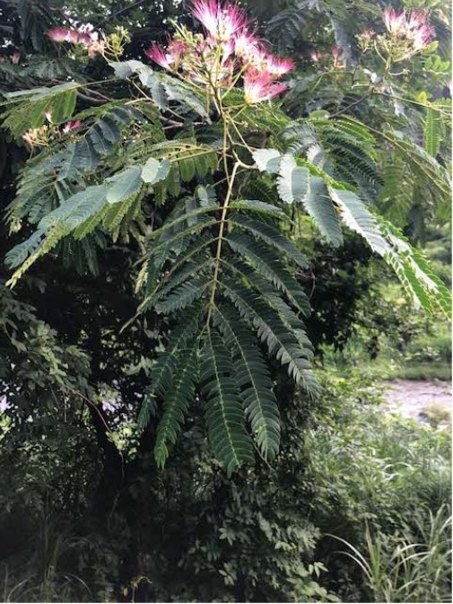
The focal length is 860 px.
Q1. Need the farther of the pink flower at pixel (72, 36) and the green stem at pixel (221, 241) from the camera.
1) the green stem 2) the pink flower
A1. 2) the pink flower

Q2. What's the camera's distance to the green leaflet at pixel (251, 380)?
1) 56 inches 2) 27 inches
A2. 2) 27 inches

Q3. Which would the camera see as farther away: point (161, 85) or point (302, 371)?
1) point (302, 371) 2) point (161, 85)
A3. 2) point (161, 85)

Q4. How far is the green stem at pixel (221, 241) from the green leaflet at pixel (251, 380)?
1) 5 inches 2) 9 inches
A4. 1) 5 inches

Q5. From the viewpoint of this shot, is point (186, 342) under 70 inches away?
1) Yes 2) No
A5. 1) Yes

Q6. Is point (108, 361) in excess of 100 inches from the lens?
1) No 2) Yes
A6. 1) No

